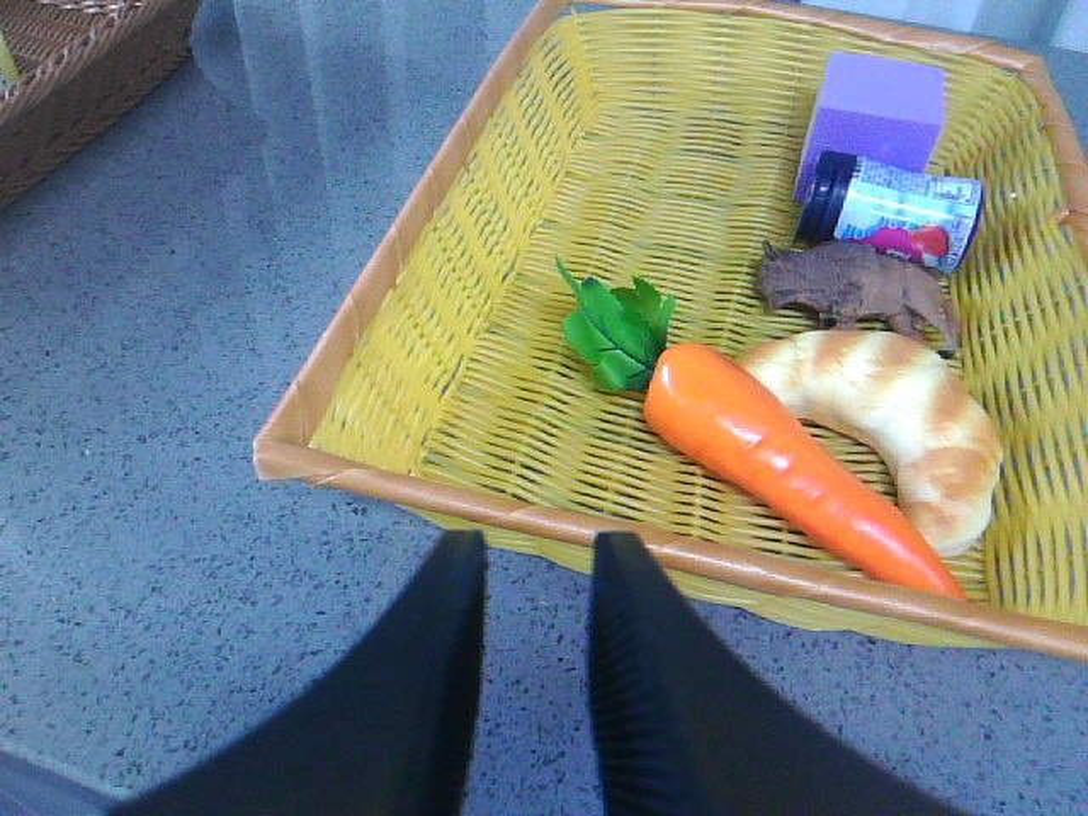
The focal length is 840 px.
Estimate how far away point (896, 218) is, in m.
0.40
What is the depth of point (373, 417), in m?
0.29
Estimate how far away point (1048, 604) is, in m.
0.27
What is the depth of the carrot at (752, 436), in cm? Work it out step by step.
True size ≈ 3.7 cm
Edge pixels: (717, 475), (783, 404)
Size in pixels = √((783 − 717)² + (475 − 404)²) = 97 px
Depth = focal length × true size ÷ size in pixels = 840 × 3.7 ÷ 97 = 32.0 cm
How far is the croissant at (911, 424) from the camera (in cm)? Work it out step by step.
True size ≈ 9.1 cm
Edge pixels: (814, 332), (992, 501)
Size in pixels = √((992 − 814)² + (501 − 332)²) = 245 px
Depth = focal length × true size ÷ size in pixels = 840 × 9.1 ÷ 245 = 31.2 cm
